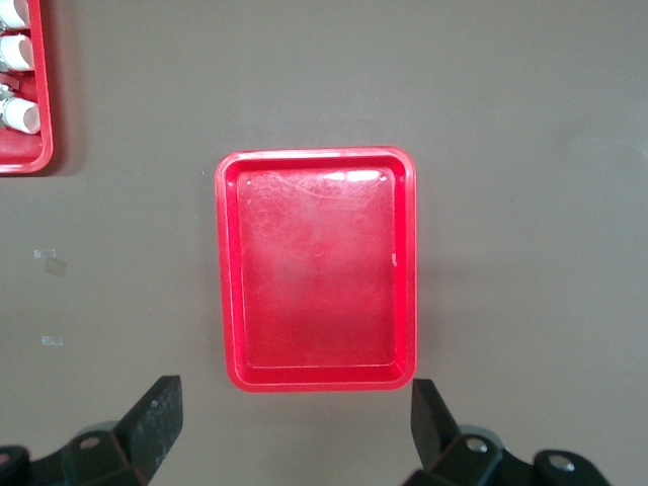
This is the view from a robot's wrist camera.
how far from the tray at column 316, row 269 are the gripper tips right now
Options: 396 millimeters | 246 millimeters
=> 396 millimeters
